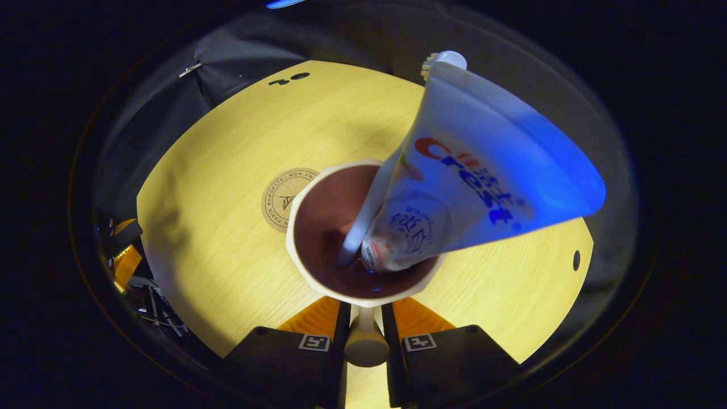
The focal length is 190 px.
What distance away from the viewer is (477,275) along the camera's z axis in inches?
6.66

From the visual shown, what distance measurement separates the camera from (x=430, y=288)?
16.8 centimetres

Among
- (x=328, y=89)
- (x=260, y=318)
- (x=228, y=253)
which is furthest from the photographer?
(x=328, y=89)

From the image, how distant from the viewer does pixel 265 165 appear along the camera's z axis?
22.7 centimetres

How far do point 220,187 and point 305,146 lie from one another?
15.5 cm

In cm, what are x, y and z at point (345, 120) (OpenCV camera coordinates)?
(-2.9, -15.7, 25.2)

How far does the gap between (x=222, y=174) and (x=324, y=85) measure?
28.9 centimetres

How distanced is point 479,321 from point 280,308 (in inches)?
9.29

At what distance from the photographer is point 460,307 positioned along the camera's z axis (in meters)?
0.157

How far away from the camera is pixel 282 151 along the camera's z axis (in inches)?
9.20

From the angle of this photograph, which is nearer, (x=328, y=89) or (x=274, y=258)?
(x=274, y=258)

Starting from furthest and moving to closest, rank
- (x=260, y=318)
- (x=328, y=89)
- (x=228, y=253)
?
(x=328, y=89) > (x=228, y=253) > (x=260, y=318)

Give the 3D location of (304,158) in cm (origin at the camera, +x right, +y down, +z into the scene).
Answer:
(-8.0, -7.8, 22.8)

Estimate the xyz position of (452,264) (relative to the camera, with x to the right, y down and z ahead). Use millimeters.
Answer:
(98, 69, 176)

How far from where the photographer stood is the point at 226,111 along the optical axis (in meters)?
0.301

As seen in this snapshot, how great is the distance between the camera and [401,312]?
9.4 centimetres

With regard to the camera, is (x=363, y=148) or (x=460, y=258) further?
(x=363, y=148)

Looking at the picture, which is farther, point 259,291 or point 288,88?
point 288,88

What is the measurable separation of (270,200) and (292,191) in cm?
3.2

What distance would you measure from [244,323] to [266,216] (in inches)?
6.62

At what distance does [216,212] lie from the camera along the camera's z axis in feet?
0.669

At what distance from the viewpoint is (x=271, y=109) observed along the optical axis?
27.8 cm

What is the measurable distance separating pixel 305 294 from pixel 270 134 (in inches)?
10.79
